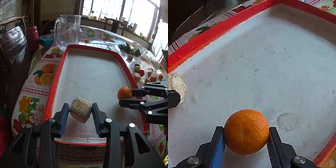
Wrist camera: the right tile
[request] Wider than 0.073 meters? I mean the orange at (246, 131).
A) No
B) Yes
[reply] A
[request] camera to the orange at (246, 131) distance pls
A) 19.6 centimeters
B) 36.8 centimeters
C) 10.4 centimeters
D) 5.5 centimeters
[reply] C
